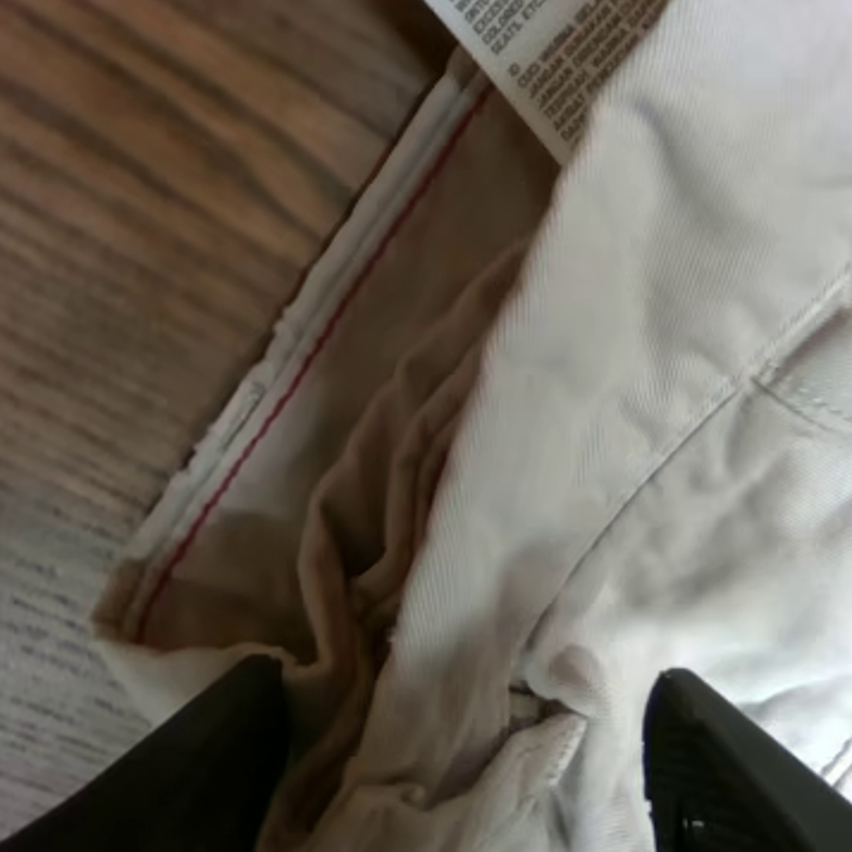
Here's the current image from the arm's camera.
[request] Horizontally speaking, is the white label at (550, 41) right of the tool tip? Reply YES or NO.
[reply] YES
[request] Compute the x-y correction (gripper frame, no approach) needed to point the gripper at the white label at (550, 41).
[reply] right: 1.1 cm / up: 7.3 cm
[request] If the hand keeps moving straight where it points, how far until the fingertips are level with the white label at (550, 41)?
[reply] approx. 5.4 cm
